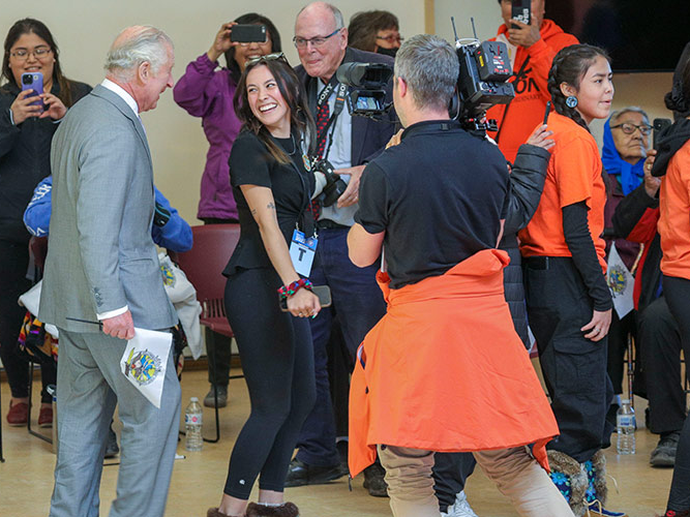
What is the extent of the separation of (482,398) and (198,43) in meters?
7.52

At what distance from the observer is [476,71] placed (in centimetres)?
470

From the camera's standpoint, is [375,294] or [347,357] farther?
[347,357]

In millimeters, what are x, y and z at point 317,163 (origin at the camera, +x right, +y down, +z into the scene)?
(-96, -326, 6622)

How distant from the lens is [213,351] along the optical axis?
9.70 metres

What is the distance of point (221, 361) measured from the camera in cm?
1001

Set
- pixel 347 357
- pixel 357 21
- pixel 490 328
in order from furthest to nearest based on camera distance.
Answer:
pixel 357 21, pixel 347 357, pixel 490 328

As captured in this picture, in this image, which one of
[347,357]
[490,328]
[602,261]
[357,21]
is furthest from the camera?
[357,21]

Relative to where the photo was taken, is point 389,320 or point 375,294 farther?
point 375,294

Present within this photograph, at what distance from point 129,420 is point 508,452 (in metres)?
1.07

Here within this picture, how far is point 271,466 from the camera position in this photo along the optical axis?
6.20m

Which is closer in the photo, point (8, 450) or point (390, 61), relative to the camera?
point (390, 61)

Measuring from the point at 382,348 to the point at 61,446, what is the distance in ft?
3.74

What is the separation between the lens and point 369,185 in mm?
4485

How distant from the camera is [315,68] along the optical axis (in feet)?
22.7

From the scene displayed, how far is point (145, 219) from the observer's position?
514cm

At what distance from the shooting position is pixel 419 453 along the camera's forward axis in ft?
15.1

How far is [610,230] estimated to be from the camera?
8.95m

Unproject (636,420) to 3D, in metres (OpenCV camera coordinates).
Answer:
(1.41, 0.78, 9.31)

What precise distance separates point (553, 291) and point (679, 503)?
2.53 feet

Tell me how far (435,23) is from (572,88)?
21.3 feet

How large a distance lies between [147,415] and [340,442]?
2.92 m

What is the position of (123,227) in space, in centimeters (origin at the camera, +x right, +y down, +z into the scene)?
(-58, -8, 502)
